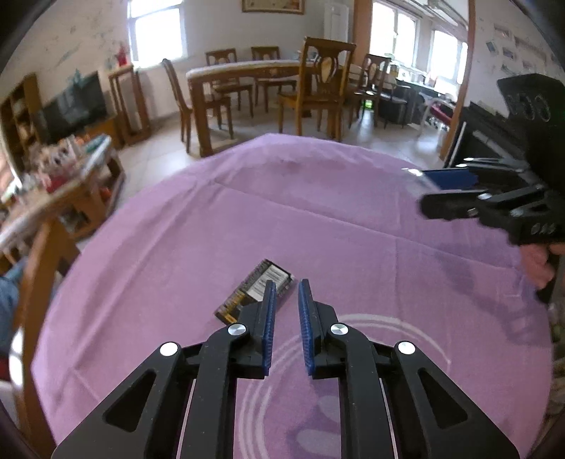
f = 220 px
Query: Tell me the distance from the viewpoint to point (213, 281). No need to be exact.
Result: 15 cm.
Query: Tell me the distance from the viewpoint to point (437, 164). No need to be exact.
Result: 177 cm.
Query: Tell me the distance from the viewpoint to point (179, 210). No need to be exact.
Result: 20 cm.
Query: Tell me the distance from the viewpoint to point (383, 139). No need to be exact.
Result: 202 cm.
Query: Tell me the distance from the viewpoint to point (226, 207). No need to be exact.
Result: 21 cm.
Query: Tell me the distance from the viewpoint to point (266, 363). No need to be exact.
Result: 7 cm.
